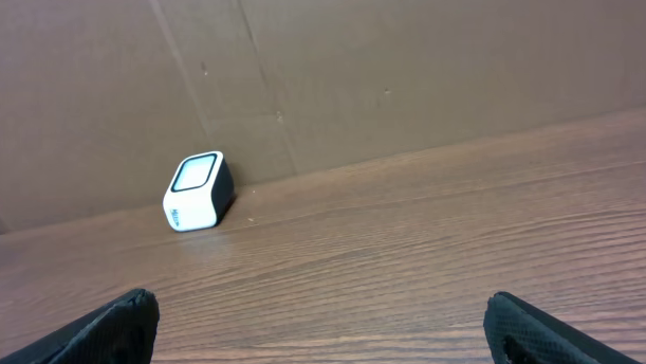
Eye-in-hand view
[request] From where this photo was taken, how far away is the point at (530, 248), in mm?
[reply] Roughly 336 millimetres.
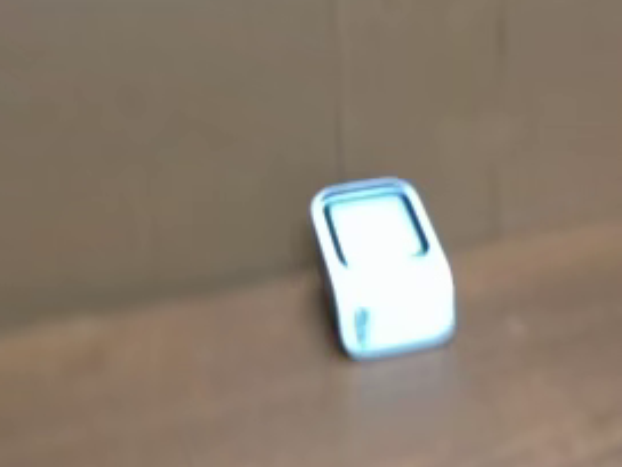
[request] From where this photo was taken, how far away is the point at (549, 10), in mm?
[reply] Roughly 632 millimetres.
